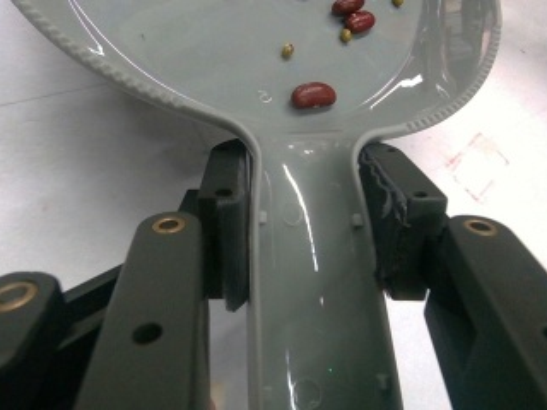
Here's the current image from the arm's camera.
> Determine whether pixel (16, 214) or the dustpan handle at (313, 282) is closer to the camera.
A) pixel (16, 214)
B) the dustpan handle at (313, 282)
B
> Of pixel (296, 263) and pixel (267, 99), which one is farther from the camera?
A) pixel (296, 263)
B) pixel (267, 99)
B
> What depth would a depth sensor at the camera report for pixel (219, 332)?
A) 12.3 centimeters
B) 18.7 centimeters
A
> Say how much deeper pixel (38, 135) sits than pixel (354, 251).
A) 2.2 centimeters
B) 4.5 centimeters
B
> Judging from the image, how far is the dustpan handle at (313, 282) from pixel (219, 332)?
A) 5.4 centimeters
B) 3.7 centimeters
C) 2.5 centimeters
A
